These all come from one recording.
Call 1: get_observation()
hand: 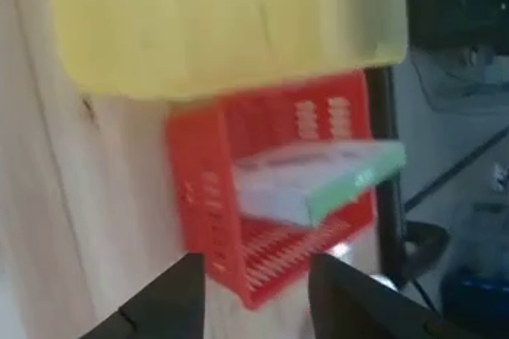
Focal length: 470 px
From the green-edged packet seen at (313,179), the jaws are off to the left as seen in the photo.
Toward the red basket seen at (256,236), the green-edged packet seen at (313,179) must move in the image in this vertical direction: down.
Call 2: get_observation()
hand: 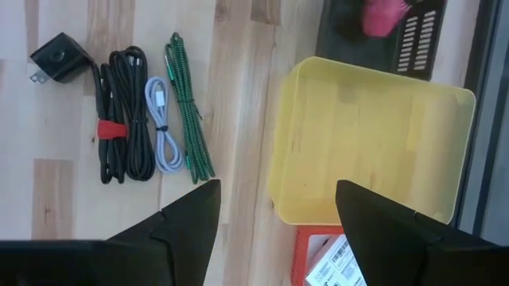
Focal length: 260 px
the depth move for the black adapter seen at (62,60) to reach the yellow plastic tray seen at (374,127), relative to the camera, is farther
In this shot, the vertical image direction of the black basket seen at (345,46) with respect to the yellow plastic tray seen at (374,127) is up.
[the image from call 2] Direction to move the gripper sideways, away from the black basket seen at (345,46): left.
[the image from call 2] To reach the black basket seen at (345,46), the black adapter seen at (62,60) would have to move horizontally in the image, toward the right.
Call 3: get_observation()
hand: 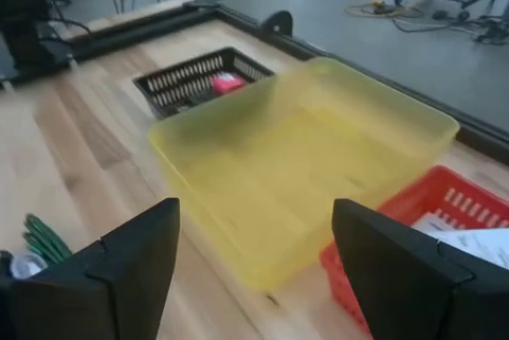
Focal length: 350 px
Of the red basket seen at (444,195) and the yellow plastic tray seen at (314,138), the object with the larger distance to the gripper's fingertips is the yellow plastic tray.
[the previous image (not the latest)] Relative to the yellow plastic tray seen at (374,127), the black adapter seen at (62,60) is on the left in the image.
